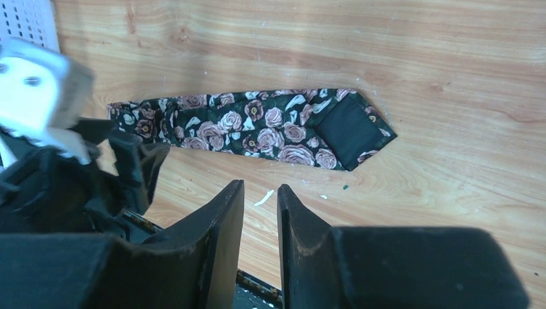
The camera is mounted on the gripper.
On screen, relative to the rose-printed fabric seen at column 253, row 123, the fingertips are lower.
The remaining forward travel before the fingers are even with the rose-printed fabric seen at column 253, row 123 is 13.0 centimeters.
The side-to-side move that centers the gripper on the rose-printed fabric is 1.2 centimeters to the left.
